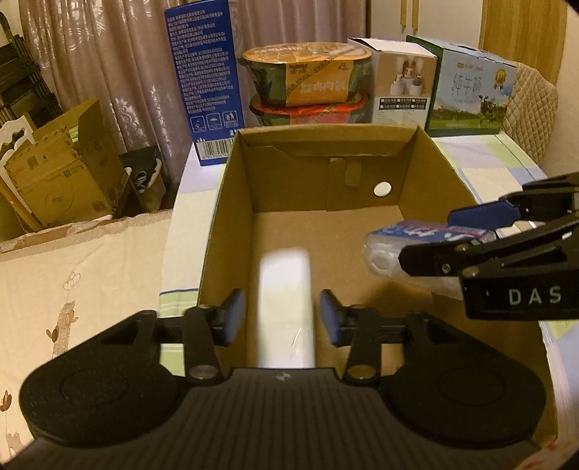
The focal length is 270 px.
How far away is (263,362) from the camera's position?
0.726ft

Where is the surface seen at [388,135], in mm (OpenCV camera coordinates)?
(117, -104, 273)

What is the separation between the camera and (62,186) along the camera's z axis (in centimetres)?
72.7

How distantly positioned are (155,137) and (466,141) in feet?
5.072

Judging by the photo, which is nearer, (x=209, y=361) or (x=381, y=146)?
(x=209, y=361)

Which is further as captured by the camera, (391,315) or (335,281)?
(335,281)

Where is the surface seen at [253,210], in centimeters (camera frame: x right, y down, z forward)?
(-4.0, -2.4, 35.9)

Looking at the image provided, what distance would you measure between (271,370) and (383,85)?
475 mm

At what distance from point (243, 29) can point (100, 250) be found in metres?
1.173

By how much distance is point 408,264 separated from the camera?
139 mm

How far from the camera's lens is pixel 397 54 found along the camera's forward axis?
35.4cm

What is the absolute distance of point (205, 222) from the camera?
0.366 meters

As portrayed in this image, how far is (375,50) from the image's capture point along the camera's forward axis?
0.359 meters

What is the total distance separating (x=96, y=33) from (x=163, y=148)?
0.843 meters

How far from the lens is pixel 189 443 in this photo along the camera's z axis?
0.036 metres

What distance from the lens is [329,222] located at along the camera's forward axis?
1.148 ft

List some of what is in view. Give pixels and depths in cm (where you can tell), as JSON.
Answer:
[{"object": "open cardboard box", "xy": [232, 202]}, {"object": "white rounded case", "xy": [284, 303], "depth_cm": 26.0}]

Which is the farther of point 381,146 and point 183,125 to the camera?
point 183,125
